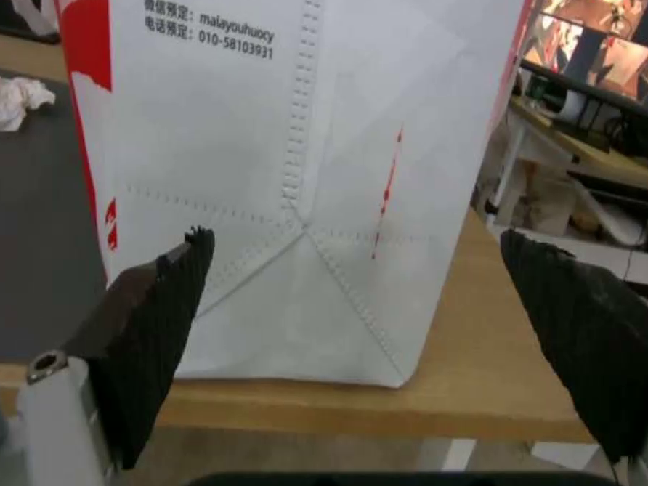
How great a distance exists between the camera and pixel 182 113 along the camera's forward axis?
177 millimetres

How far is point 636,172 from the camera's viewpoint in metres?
0.98

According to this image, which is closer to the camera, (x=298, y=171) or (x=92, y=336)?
(x=92, y=336)

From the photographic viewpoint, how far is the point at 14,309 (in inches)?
9.88

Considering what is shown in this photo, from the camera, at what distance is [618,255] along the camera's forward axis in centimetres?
157.3

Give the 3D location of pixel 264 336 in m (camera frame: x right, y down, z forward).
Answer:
(-0.036, 0.043, 0.218)

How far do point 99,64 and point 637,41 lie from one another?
1.30m

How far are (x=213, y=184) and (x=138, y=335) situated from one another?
0.368ft

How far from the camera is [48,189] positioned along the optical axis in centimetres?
34.4

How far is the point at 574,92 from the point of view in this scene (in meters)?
1.06

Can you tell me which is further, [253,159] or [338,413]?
[338,413]

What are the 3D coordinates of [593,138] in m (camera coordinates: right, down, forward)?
(0.836, -0.243, 1.069)

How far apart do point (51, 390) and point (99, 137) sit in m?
0.15

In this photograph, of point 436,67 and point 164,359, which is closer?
point 164,359

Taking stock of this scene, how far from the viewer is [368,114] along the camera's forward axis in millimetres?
183

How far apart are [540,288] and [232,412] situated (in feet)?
0.63

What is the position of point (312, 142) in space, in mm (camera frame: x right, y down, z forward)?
(-6, -39, 184)

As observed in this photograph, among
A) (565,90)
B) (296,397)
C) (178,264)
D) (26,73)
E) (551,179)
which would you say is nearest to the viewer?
(178,264)

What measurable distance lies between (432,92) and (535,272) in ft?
0.34

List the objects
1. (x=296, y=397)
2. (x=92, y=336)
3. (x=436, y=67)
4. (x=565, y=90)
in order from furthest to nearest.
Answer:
(x=565, y=90) → (x=296, y=397) → (x=436, y=67) → (x=92, y=336)

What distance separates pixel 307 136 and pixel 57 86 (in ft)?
1.64

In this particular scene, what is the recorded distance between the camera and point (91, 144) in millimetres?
189

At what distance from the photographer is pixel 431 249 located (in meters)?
0.21
